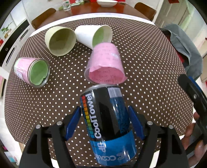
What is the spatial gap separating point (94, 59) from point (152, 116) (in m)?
0.17

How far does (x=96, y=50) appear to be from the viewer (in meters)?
0.14

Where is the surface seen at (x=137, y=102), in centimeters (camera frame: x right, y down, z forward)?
(7.2, 3.4, 15.7)

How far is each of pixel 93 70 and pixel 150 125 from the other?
0.11 meters

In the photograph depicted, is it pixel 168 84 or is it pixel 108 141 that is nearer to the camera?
pixel 108 141

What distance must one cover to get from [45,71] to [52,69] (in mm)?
21

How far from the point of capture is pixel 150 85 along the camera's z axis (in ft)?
0.56

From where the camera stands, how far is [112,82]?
153mm

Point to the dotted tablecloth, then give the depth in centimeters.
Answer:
(149, 77), 17.8 centimeters

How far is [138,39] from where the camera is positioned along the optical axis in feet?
0.74

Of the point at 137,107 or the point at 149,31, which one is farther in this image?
the point at 149,31

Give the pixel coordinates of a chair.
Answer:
[183, 49]

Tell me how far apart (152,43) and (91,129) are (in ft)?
1.06

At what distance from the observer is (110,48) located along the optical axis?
132 millimetres

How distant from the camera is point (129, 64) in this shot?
187 mm

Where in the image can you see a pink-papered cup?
(105, 64)

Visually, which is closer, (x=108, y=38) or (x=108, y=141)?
(x=108, y=141)

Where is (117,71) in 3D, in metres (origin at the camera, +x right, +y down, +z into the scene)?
(0.021, -0.024, 0.121)

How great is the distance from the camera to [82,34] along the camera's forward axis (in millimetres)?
157

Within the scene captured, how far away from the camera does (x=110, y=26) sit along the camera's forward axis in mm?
248
